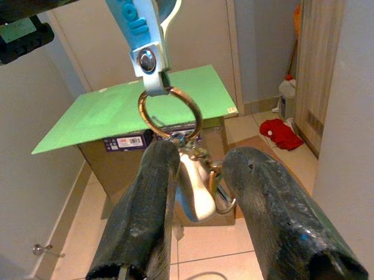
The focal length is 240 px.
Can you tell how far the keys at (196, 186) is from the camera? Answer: 10.9 centimetres from the camera.
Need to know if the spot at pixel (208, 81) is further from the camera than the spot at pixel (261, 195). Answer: yes
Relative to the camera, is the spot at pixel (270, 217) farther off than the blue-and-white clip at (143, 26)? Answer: no
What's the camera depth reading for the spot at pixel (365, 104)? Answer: Roughly 51.7 centimetres.
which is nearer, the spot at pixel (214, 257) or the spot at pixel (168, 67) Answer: The spot at pixel (168, 67), by the look of it.
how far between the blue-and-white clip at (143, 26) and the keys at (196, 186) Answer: roughly 7.1 centimetres
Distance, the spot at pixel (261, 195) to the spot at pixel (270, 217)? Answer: I'd say 0.7 centimetres.
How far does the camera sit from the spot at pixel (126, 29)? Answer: The camera is 9.2 centimetres from the spot at pixel (126, 29).
